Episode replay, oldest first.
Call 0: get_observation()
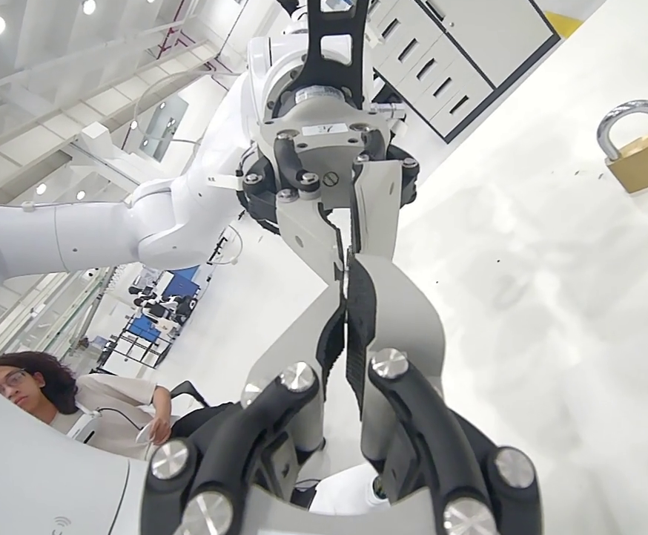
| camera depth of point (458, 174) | 0.46 m |
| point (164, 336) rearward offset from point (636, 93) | 4.47 m |
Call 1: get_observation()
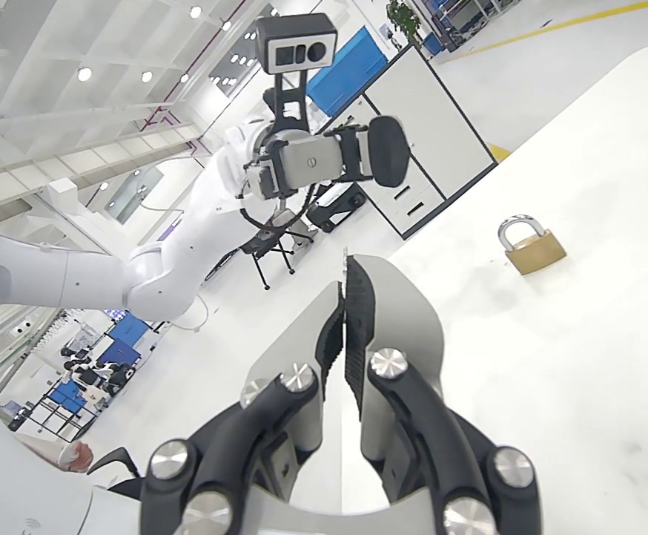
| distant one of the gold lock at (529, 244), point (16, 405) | Point (16, 405) |
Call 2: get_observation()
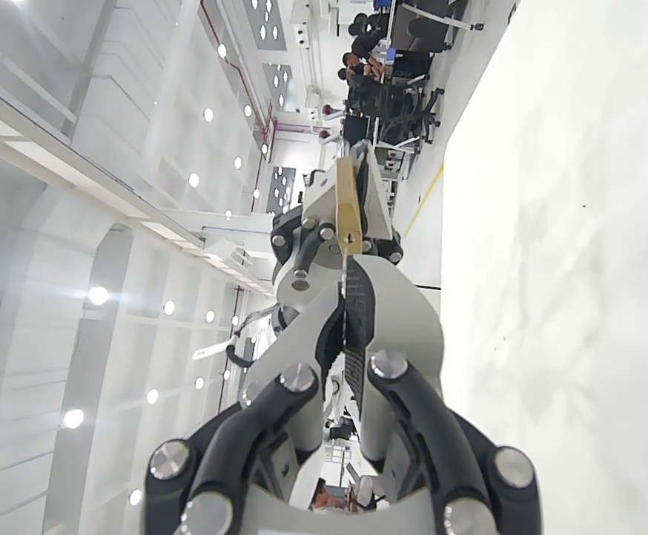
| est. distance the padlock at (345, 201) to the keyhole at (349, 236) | 0.02 m |
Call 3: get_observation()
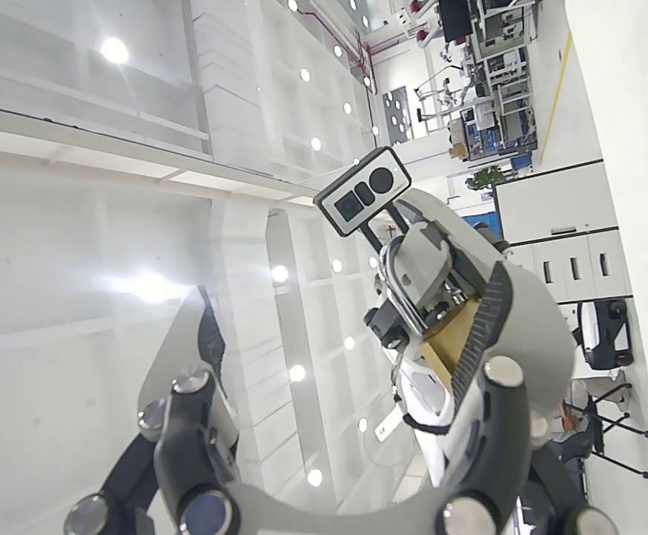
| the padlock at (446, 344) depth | 0.20 m |
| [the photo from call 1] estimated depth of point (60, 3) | 3.18 m |
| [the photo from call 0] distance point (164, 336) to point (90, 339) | 1.04 m |
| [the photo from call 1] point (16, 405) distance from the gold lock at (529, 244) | 5.71 m |
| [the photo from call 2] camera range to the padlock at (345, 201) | 0.17 m |
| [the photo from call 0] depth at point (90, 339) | 4.72 m |
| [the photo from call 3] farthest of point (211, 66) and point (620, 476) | Point (211, 66) |
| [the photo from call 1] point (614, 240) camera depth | 0.30 m |
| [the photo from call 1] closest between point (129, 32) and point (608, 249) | Point (608, 249) |
